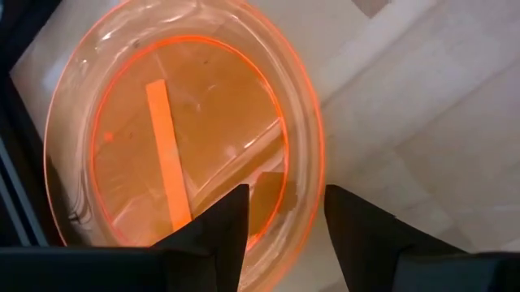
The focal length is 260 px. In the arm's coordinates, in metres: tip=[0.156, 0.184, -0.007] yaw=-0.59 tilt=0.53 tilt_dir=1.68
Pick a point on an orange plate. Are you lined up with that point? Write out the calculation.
Orange plate: at (183, 129)
Spot straight below the gripper: (294, 191)
Gap right in the picture ~ -0.061 m
Gap up in the picture ~ 0.032 m
Picture right, in the arm's axes = (cos(yaw), sin(yaw)) = (cos(-0.59), sin(-0.59)) = (0.831, -0.556)
Picture up, in the arm's axes = (-sin(yaw), cos(yaw)) = (0.556, 0.831)
Move = gap right * picture right + gap up * picture up = -0.061 * (0.831, -0.556) + 0.032 * (0.556, 0.831) = (-0.033, 0.061) m
Goal = tip + move = (0.156, 0.184) + (-0.033, 0.061) = (0.123, 0.245) m
Length of the move = sqrt((-0.033)**2 + 0.061**2) = 0.069 m
Lined up (within 0.02 m)? 0.069 >= 0.02, so no
